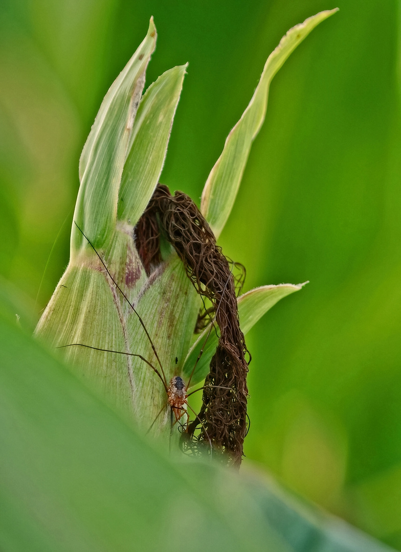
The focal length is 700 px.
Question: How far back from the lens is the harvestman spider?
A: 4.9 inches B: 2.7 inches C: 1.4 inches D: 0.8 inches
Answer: A

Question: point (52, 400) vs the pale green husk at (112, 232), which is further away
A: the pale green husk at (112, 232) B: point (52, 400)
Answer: A

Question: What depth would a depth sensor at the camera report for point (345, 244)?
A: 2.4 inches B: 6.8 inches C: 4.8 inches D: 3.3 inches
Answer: B

